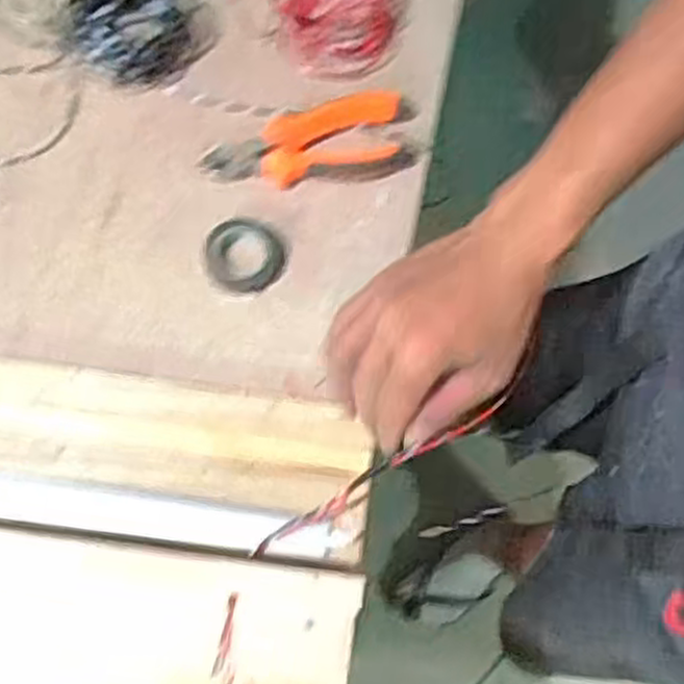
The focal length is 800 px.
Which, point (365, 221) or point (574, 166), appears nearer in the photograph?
point (574, 166)

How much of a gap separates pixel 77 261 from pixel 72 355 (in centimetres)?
7.3

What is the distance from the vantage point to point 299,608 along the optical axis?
1.586ft

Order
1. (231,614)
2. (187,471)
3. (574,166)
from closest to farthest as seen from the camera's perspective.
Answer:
1. (574,166)
2. (231,614)
3. (187,471)

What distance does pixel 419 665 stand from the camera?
136.4 centimetres

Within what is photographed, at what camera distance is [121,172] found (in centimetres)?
59.6

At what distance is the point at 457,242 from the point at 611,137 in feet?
0.300

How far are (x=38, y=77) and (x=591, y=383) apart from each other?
0.476 meters

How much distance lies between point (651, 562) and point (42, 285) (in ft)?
1.462

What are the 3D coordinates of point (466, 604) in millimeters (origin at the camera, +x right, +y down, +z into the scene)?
(213, 449, 1366)

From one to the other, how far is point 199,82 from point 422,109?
17.4 centimetres

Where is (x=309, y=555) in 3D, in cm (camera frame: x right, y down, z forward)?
(-2.1, 14.0, 52.1)

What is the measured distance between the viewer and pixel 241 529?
20.52 inches

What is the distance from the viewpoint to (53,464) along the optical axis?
52.6cm

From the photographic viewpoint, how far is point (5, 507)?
0.511 meters

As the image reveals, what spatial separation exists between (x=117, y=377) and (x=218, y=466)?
9.4 centimetres

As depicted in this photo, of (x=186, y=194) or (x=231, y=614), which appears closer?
(x=231, y=614)

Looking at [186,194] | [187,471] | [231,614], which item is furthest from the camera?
[186,194]

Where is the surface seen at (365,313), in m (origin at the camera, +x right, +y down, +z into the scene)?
(0.013, -0.015, 0.448)

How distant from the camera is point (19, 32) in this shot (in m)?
0.629

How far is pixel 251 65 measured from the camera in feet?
2.086

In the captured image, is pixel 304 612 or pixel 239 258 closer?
pixel 304 612

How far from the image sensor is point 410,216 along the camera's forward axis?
62.4 centimetres
